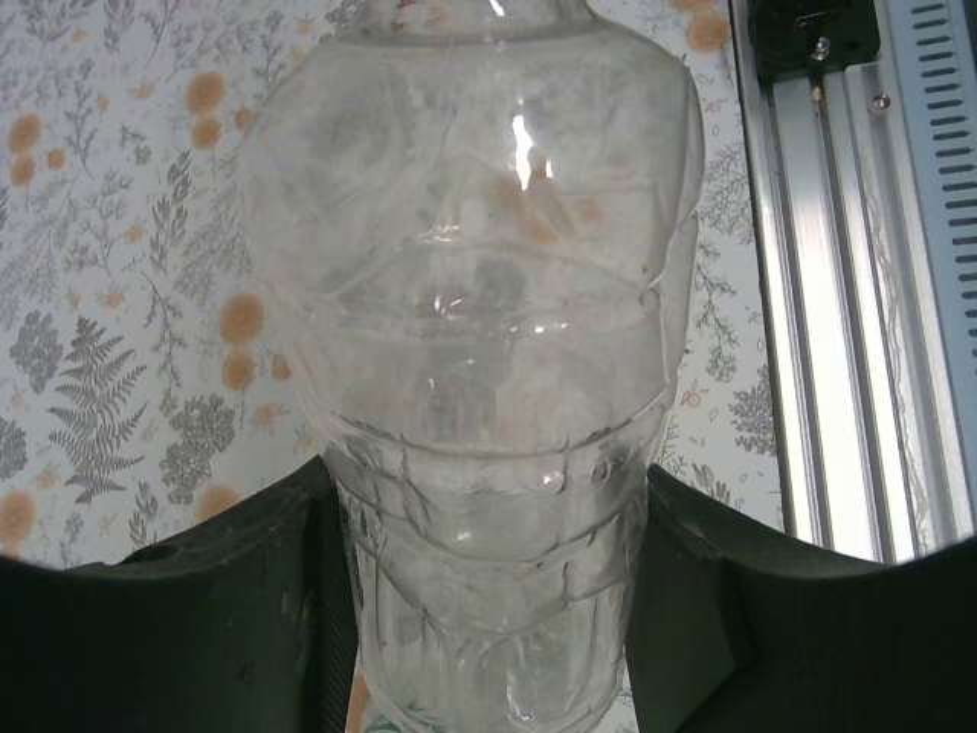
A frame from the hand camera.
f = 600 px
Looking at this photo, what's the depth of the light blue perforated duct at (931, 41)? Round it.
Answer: 15 inches.
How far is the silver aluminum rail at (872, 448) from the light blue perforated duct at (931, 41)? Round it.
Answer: 10 inches.
